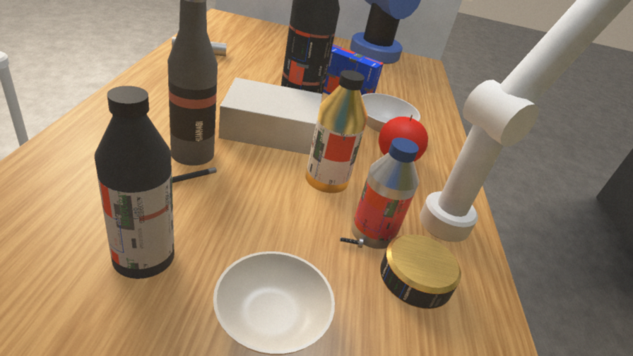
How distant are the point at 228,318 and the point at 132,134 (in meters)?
0.185

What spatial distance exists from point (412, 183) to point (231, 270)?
0.215m

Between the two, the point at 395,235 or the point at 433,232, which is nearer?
the point at 395,235

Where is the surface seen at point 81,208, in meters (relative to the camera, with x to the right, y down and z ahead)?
(-0.269, 0.034, 0.476)

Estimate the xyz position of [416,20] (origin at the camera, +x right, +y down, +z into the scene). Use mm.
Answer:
(279, -439, 1159)

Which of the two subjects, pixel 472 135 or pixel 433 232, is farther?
pixel 433 232

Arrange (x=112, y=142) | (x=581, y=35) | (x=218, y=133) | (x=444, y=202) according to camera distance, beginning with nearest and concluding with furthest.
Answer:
1. (x=112, y=142)
2. (x=581, y=35)
3. (x=444, y=202)
4. (x=218, y=133)

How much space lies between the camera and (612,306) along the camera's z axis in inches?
56.97

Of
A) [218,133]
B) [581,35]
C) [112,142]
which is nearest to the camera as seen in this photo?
[112,142]

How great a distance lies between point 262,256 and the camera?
43.2 centimetres

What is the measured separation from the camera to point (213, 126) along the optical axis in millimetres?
561

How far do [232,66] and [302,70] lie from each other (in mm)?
241

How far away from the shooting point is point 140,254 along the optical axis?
395 mm

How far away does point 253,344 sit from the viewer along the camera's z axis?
1.215 ft

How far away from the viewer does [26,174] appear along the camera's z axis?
0.503 meters

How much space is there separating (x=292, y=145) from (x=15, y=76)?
76.51 inches

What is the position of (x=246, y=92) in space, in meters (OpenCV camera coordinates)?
(-0.110, -0.136, 0.656)

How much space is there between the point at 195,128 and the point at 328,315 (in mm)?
298

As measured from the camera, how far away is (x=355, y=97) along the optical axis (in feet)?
1.682

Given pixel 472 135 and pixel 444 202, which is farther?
pixel 444 202

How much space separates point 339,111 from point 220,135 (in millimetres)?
216

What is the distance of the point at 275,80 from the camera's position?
84.3cm

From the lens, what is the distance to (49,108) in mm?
1788
